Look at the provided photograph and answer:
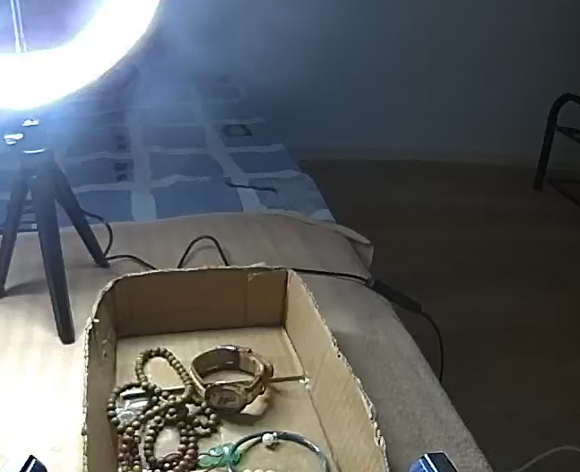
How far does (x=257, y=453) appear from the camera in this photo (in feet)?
1.23

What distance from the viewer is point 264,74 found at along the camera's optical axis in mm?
1726

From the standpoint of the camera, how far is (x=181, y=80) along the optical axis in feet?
5.00

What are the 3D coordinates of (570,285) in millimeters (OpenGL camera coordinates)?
(740, -107, -1316)

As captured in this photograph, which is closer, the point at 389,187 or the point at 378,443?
the point at 378,443

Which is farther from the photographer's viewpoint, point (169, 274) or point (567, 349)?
point (567, 349)

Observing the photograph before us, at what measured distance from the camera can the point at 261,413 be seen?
0.41 metres

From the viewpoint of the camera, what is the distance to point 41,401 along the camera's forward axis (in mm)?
404

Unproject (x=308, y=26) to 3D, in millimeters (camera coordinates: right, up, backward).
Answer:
(71, 670, -1678)

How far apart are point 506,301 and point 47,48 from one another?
1.12m

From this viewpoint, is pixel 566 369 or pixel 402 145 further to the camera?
pixel 402 145

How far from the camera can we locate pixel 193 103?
131.1 cm

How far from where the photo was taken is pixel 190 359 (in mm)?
457

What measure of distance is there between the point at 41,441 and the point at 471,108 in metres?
1.86

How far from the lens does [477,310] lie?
118.3cm

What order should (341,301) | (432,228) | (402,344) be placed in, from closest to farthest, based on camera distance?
(402,344) < (341,301) < (432,228)

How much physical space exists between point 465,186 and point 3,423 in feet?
5.58

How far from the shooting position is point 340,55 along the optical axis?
1.74 meters

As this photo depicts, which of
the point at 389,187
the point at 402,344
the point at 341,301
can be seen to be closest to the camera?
the point at 402,344

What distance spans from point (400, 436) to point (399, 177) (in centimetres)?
149.0

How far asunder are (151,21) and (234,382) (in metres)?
0.30

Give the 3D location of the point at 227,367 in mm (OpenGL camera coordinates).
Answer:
(-51, -108, -445)

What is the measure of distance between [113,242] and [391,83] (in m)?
1.40
